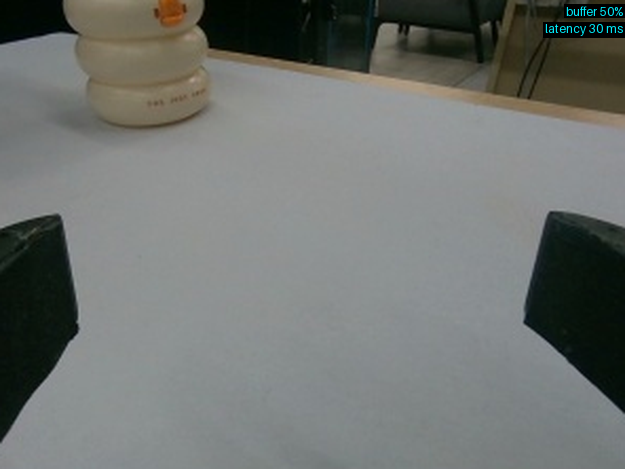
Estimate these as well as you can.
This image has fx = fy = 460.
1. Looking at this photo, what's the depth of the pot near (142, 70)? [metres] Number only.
0.327
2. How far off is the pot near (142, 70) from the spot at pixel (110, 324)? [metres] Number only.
0.217
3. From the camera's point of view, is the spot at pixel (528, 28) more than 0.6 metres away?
Yes
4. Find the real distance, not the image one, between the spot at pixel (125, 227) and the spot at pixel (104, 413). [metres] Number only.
0.116
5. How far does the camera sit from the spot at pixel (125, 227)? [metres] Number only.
0.242
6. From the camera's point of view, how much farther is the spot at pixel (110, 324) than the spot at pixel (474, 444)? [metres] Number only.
0.035
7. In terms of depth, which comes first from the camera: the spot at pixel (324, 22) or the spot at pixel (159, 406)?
spot at pixel (159, 406)
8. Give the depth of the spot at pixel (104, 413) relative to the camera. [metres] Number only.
0.150
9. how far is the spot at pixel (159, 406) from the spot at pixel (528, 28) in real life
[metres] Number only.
1.510
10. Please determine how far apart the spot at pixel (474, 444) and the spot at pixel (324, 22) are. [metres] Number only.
1.667
